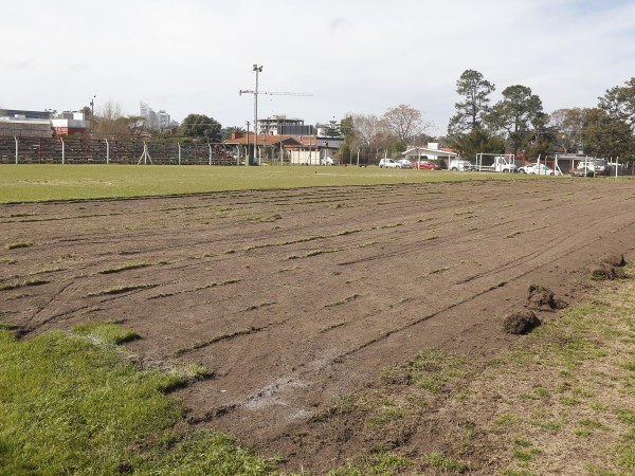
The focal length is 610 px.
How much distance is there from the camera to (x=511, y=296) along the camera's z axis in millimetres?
8547

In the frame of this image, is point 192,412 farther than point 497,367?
No

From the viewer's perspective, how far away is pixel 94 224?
43.6ft

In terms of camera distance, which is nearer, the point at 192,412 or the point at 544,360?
the point at 192,412

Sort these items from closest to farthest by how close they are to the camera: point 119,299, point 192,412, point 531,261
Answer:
1. point 192,412
2. point 119,299
3. point 531,261

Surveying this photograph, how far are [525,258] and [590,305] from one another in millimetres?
3229

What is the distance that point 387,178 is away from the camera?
37594 mm

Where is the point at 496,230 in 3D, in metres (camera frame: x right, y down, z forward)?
(4.53, -0.20, 15.45)

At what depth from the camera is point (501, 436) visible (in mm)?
4418

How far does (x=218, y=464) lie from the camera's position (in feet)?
12.7

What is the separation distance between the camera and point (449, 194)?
2680 centimetres

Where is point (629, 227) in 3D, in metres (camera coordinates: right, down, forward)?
(8.66, -0.28, 17.02)

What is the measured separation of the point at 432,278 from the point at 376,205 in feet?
35.8

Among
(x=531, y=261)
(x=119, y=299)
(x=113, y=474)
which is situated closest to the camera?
(x=113, y=474)

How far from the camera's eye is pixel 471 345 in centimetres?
644

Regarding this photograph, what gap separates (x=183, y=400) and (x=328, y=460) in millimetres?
1372

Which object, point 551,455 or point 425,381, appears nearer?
point 551,455

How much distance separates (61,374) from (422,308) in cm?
442

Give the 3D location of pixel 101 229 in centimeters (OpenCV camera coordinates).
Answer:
(-451, -19, 1277)

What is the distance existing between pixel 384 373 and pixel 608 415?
6.02 feet

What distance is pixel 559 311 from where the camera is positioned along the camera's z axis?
794cm

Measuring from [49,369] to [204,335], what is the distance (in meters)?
1.63

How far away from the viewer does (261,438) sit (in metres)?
4.30
